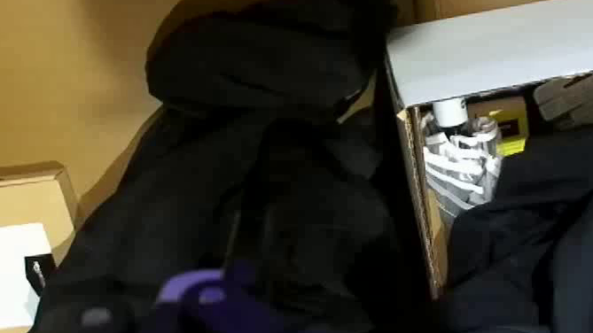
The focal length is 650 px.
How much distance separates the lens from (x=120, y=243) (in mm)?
665

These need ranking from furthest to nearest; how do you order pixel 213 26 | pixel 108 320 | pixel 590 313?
pixel 213 26, pixel 590 313, pixel 108 320

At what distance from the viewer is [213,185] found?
63.6cm

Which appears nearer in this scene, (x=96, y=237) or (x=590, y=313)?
(x=590, y=313)

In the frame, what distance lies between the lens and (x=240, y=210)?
0.62 meters

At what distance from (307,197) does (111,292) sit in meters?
0.24

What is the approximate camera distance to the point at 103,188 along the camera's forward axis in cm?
74.1

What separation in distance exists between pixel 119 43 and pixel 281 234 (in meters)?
0.29

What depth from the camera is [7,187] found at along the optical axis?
707mm

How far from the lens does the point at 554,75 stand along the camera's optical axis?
1.562 feet

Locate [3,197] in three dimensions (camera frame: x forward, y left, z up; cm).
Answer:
(71.1, 31.1, -3.3)

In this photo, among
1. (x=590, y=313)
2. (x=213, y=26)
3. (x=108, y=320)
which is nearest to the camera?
(x=108, y=320)

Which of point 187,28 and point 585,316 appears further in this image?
point 187,28

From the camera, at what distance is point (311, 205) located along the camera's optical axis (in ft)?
1.93

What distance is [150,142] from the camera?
673 millimetres

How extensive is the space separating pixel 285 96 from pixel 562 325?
0.32 m

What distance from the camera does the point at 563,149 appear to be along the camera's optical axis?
2.205ft

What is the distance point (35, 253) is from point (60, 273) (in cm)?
5.3

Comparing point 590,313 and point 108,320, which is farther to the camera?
point 590,313

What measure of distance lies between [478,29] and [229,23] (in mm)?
251

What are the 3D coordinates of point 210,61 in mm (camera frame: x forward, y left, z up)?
(635, 83, 102)

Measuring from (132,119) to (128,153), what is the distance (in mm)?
39

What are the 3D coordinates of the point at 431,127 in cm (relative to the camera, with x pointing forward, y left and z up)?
(69.4, -14.5, 4.2)
